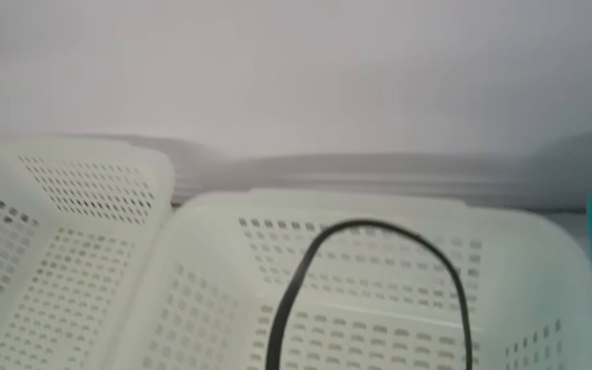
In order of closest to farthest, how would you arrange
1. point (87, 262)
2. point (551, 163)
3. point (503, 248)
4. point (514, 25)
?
point (514, 25) → point (503, 248) → point (551, 163) → point (87, 262)

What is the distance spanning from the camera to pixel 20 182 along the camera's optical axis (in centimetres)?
45.7

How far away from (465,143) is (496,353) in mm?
132

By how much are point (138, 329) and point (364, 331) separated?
0.17 meters

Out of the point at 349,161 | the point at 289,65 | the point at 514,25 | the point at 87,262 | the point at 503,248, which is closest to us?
the point at 514,25

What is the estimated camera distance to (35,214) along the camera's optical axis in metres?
0.48

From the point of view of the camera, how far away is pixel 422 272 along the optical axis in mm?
292

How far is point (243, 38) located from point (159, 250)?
148 mm

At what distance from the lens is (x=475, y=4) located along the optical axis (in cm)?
22.6

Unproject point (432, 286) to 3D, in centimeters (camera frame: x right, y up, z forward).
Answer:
(9.0, -6.4, 30.3)

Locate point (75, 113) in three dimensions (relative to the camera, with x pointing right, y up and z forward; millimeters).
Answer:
(-191, 58, 373)

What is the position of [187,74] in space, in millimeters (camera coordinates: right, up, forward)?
(-76, 72, 306)

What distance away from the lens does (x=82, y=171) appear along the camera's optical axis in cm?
41.2

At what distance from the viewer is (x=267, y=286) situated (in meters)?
0.37

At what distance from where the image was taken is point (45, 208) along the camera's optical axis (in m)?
0.48

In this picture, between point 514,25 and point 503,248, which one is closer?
point 514,25

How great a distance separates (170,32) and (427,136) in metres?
0.18

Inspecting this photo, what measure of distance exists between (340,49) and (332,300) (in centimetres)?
18.3

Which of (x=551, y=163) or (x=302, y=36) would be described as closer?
(x=302, y=36)

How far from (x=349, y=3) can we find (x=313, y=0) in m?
0.02

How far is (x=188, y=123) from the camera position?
1.158 feet

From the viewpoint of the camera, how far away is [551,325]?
241 millimetres

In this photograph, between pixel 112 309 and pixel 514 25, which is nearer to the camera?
pixel 514 25
